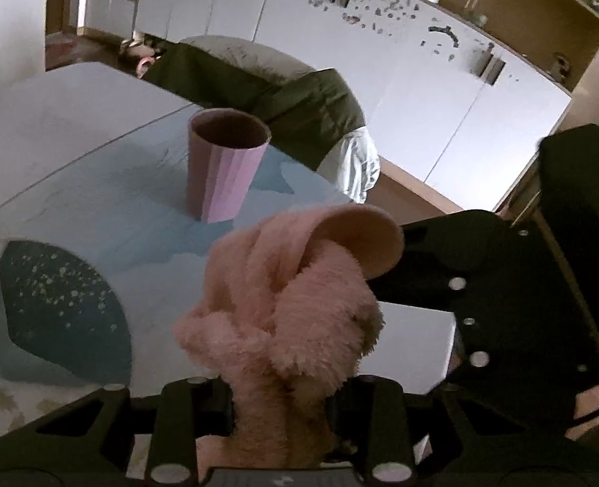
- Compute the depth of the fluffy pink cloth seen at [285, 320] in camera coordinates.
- 11.8cm.
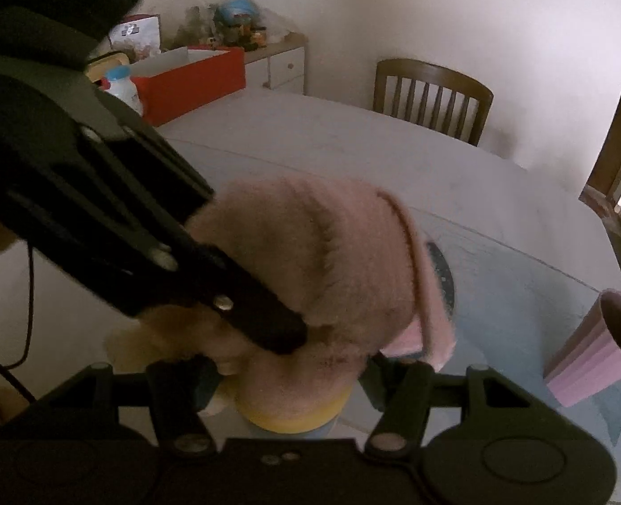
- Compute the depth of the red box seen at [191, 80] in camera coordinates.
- 60.0cm.
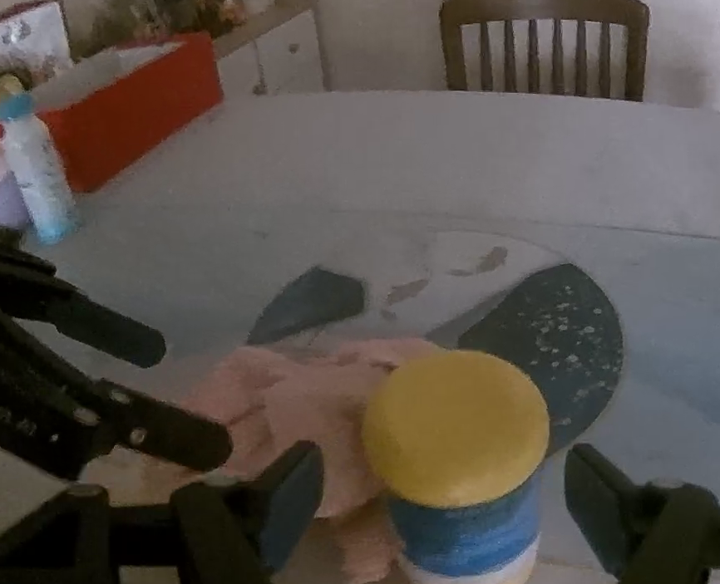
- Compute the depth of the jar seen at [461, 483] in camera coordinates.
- 17.7cm.
